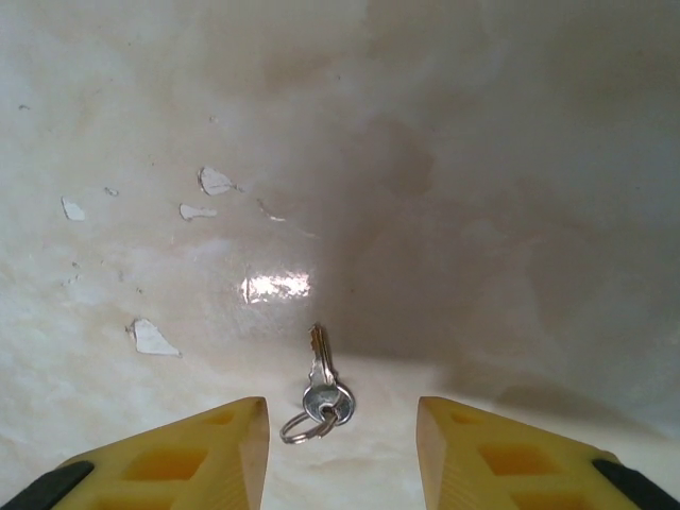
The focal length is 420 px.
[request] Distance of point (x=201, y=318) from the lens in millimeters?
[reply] about 115 mm
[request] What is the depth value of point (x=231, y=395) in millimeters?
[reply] about 123 mm
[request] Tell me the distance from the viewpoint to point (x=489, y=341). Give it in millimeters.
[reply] about 92 mm
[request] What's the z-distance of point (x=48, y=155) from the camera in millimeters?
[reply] about 109 mm
